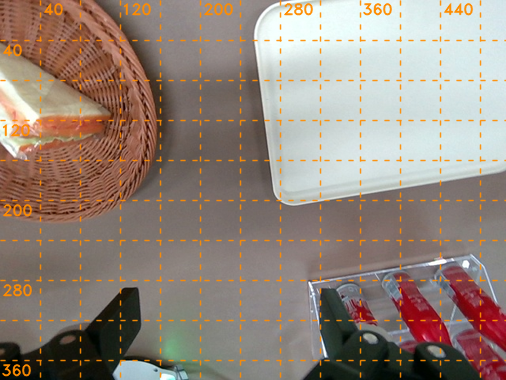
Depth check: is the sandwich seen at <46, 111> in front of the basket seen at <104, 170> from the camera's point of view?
Yep
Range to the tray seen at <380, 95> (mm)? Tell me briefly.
Depth: 403 mm.
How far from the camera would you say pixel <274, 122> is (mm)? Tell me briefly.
Depth: 409 mm.
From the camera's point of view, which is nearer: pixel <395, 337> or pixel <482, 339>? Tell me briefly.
That would be pixel <482, 339>.
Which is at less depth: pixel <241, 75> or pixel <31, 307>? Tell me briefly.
Looks like pixel <241, 75>.
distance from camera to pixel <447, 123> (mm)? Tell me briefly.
That's 430 mm.
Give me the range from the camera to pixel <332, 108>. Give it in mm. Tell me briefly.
Approximately 406 mm.
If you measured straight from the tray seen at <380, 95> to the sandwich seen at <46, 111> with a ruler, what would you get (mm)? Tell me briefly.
381 mm
